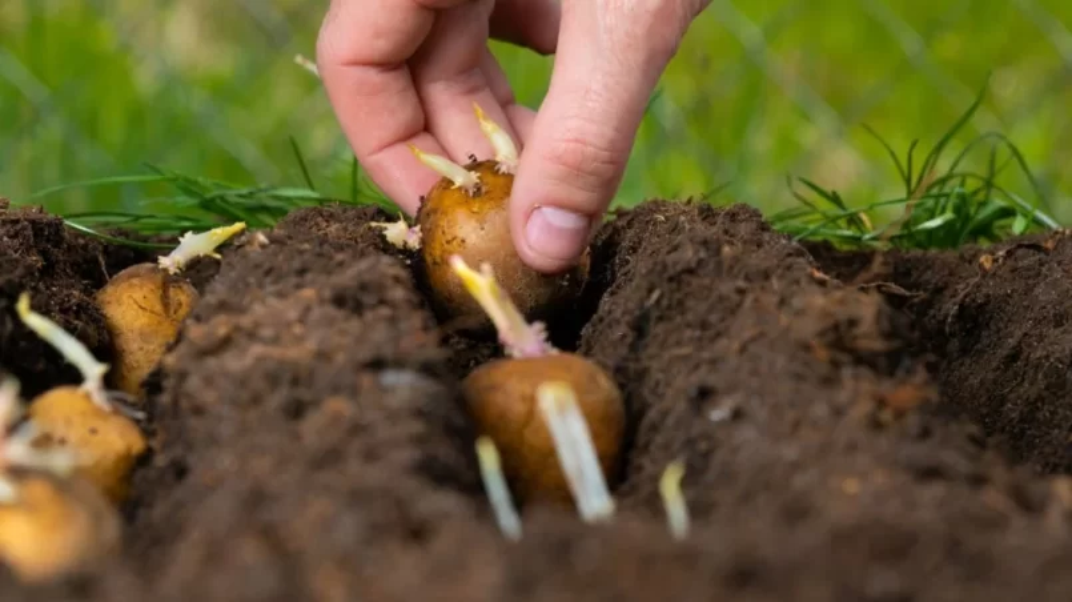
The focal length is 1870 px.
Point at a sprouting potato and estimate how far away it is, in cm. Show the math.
Location: (522, 402)
Edge pixels: (456, 256), (597, 512)
Span in pixels = √((597 − 456)² + (512 − 256)²) = 292 px
Physical span ≈ 5.5 cm
Distance = focal length × physical span ÷ span in pixels = 1870 × 5.5 ÷ 292 = 35.2 cm
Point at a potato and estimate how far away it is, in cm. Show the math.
Location: (478, 236)
Edge pixels: (414, 148), (534, 318)
Span in pixels = √((534 − 414)² + (318 − 148)²) = 208 px
Physical span ≈ 4.9 cm
Distance = focal length × physical span ÷ span in pixels = 1870 × 4.9 ÷ 208 = 44.1 cm
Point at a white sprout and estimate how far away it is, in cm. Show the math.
Location: (575, 450)
Edge pixels: (550, 382), (601, 520)
Span in pixels = √((601 − 550)² + (520 − 382)²) = 147 px
Physical span ≈ 2.5 cm
Distance = focal length × physical span ÷ span in pixels = 1870 × 2.5 ÷ 147 = 31.8 cm
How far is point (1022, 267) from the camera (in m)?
0.468
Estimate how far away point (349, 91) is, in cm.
54.7
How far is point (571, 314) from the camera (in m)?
0.454
